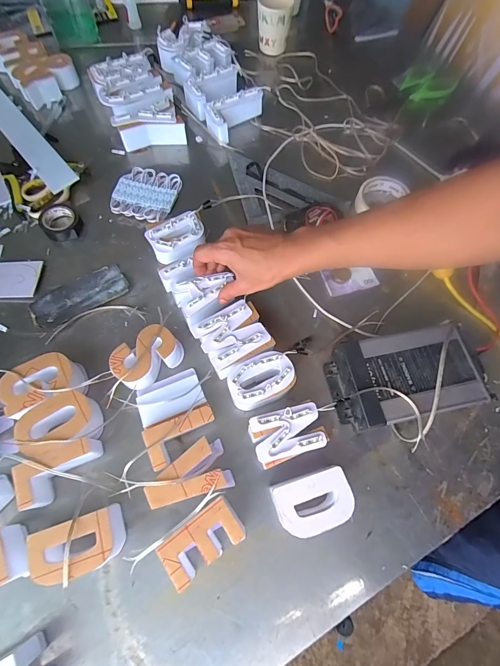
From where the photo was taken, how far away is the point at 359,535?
39.7 centimetres

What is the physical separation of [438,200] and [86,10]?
89.9 cm

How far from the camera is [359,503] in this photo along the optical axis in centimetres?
41.2

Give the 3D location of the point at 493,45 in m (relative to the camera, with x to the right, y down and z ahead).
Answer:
(0.877, -1.037, 1.228)

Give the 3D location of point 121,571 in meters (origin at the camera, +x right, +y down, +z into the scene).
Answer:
(-0.143, 0.267, 0.380)

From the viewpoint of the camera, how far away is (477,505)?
0.419m

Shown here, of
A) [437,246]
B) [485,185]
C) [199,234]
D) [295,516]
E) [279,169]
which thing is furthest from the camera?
[279,169]

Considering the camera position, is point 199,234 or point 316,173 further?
point 316,173

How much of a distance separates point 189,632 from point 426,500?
30.8 cm

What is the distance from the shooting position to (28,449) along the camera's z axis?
0.382 meters

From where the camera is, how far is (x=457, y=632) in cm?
99.6

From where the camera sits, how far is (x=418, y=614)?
101.8 centimetres

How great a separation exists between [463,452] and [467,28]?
1.531m

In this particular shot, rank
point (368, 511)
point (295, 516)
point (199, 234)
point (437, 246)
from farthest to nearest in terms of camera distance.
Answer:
point (199, 234) > point (368, 511) > point (295, 516) > point (437, 246)

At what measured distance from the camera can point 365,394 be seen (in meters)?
0.416

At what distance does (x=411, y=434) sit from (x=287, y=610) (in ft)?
0.818

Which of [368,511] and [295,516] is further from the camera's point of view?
[368,511]

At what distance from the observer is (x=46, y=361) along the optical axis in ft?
1.397

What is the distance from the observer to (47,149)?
1.971ft

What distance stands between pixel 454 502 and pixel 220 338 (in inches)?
13.84

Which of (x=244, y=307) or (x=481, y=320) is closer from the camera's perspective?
(x=244, y=307)

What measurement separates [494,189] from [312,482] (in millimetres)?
328

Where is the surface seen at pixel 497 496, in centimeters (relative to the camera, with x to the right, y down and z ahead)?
(30.7, 20.2, 42.3)
